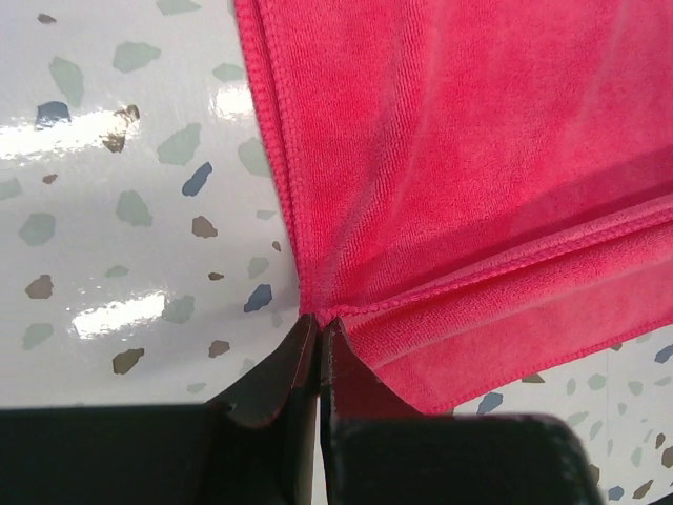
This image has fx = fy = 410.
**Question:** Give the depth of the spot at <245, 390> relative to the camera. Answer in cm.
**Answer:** Roughly 8.1 centimeters.

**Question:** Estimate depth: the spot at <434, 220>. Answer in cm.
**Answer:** Around 20.0 centimeters.

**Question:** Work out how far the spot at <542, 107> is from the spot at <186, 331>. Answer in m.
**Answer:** roughly 0.202 meters

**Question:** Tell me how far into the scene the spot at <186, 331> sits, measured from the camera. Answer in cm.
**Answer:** I'd say 18.1 centimeters.

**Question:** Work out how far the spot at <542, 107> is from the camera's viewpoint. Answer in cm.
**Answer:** Roughly 20.3 centimeters.

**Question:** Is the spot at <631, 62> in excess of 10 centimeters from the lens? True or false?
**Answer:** true

